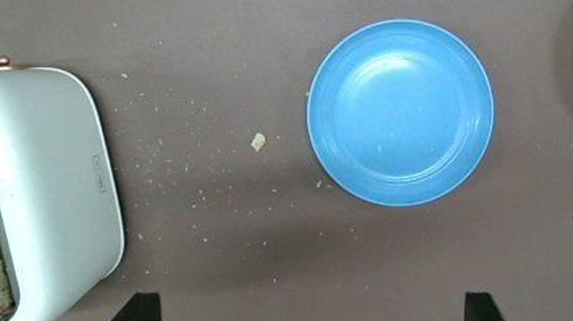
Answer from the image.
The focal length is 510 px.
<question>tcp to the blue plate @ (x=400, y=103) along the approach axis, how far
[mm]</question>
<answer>395 millimeters.</answer>
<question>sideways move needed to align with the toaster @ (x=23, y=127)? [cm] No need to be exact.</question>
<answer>25 centimeters to the left.</answer>
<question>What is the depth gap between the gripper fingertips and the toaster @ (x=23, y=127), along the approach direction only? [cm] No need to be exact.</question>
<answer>24 centimeters.</answer>
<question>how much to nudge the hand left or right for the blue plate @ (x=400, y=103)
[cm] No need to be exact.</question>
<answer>7 centimeters to the right.</answer>
